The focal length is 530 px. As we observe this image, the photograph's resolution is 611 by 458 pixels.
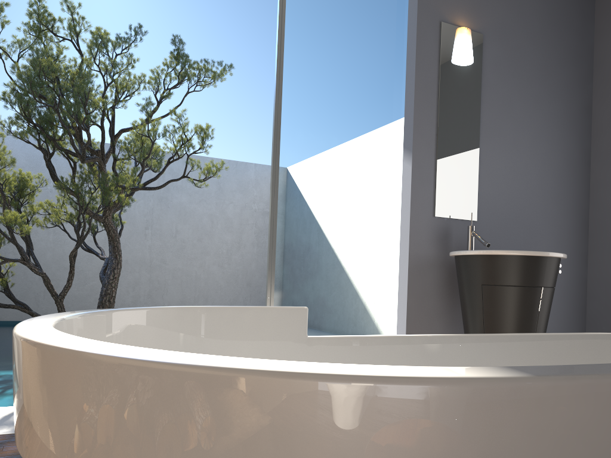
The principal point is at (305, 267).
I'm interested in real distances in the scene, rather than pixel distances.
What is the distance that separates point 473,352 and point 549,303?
1.69m

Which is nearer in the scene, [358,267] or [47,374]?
[47,374]

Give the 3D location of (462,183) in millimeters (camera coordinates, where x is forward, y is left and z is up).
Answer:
(3489, -1036, 555)

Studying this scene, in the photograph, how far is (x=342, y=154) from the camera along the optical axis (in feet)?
10.7

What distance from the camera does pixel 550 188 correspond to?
12.7 feet

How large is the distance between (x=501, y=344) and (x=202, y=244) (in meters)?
7.64

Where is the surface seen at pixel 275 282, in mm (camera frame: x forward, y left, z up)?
(3056, 171, -91)

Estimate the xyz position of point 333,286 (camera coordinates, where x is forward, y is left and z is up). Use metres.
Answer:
(3.22, -0.17, -0.12)

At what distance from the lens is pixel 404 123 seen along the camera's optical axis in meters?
3.42

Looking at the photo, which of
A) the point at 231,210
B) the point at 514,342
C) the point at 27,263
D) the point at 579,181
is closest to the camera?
the point at 514,342

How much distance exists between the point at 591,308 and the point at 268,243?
260 cm

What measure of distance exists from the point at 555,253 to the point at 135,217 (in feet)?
22.5

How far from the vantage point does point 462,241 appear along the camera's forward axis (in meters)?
3.50

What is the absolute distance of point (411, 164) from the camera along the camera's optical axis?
3.33 meters

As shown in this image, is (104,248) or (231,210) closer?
(104,248)

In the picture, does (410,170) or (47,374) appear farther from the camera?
(410,170)

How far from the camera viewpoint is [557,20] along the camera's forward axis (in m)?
3.89

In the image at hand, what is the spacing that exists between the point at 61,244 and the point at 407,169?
20.5ft

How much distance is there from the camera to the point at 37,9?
4517mm

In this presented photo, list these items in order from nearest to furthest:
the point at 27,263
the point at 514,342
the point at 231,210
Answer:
the point at 514,342 → the point at 27,263 → the point at 231,210

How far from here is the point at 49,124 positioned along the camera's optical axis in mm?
4498

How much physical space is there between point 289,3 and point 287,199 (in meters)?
1.15

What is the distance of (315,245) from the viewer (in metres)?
3.17
